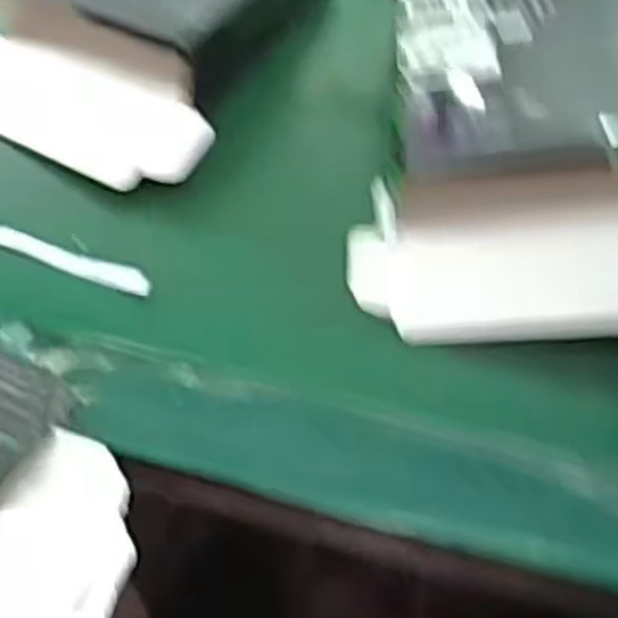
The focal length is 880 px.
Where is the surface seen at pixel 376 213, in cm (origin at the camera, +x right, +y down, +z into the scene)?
(4.1, -5.9, 53.5)

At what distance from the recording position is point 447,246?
1.706 feet

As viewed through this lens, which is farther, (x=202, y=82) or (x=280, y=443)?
(x=202, y=82)

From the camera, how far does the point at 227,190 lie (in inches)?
21.73

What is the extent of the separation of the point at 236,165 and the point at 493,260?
0.17 metres

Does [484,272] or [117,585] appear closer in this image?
[117,585]

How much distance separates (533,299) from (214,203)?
20.2cm

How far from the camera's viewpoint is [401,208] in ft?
1.75

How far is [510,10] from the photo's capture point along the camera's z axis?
0.54 meters

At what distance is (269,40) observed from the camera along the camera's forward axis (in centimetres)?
60.4

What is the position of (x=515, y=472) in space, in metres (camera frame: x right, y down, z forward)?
(0.107, 0.084, 0.464)

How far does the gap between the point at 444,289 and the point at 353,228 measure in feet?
0.22

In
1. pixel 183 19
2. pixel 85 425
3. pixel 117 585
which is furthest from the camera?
pixel 183 19

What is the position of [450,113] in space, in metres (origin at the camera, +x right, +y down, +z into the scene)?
(0.086, -0.119, 0.522)

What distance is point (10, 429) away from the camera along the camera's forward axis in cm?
43.2

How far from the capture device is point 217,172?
55.7 cm

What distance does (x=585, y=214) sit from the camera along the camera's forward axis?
1.665 feet

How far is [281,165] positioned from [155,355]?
0.15 m

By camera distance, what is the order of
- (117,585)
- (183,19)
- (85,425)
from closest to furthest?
1. (117,585)
2. (85,425)
3. (183,19)

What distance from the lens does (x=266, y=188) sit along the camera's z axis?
0.55 m

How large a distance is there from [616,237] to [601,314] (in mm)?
46

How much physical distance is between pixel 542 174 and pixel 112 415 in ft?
0.91

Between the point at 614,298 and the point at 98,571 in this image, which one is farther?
the point at 614,298
